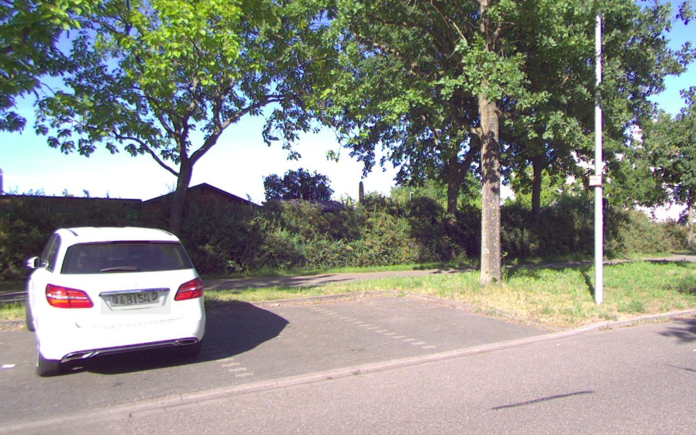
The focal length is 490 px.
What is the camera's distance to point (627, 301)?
9257 millimetres

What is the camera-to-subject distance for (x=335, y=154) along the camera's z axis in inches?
685

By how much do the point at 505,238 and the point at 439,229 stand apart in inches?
124

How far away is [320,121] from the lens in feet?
62.0

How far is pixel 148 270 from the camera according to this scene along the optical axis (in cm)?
532

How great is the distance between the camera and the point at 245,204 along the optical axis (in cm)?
1640

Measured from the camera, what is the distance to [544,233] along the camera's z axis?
2334 centimetres

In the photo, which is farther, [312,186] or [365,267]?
[312,186]

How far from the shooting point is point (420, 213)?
20.5m

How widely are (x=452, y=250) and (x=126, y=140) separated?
43.9ft

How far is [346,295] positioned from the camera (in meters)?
10.8

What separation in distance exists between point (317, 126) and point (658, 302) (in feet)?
42.5

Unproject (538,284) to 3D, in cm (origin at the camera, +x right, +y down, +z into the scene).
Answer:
(430, 146, 1111)

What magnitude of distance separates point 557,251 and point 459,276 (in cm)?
1355

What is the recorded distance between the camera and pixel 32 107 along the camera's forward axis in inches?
600

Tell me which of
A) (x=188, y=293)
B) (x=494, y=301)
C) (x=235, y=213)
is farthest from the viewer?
(x=235, y=213)

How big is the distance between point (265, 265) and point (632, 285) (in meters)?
9.91

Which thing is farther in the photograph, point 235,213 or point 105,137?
point 105,137

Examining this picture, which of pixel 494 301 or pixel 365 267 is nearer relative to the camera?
pixel 494 301

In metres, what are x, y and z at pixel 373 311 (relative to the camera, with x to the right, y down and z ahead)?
(0.47, 1.69, 9.19)

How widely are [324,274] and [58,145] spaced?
33.5 feet

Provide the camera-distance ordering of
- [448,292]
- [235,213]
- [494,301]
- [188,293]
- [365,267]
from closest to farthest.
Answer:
[188,293] < [494,301] < [448,292] < [235,213] < [365,267]

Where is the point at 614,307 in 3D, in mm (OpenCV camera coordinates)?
(4960, 1616, 9177)
